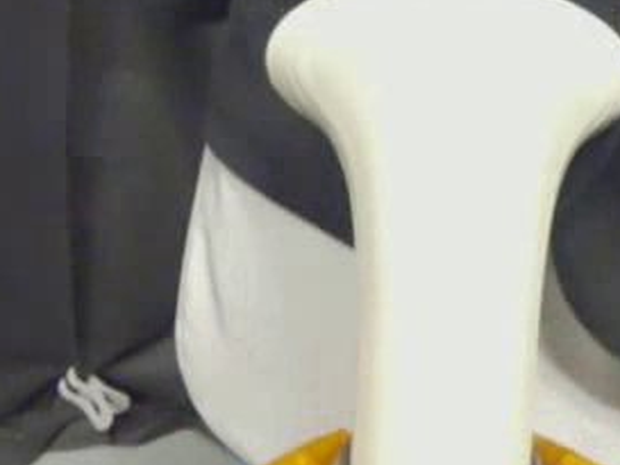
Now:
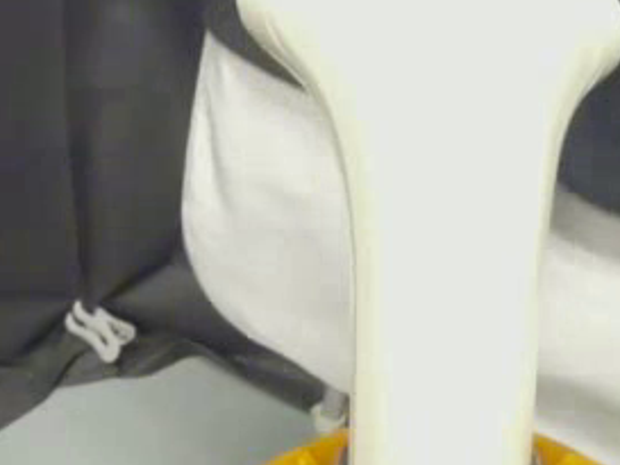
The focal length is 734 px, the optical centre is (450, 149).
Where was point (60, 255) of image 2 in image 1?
[55, 321]
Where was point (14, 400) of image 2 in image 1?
[2, 461]
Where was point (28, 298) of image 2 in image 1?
[21, 361]
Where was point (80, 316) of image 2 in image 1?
[73, 382]
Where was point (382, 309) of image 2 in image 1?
moved
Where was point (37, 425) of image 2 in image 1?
out of view
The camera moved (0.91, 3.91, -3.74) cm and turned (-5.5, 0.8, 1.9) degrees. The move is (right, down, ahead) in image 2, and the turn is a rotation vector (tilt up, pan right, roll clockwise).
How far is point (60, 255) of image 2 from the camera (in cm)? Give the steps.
Same point in image 1: (55, 321)
Lens distortion: too large to triangulate
Estimated depth ≈ 111.8 cm
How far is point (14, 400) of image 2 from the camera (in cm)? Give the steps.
Same point in image 1: (2, 461)
Lens distortion: too large to triangulate
Estimated depth ≈ 112.0 cm
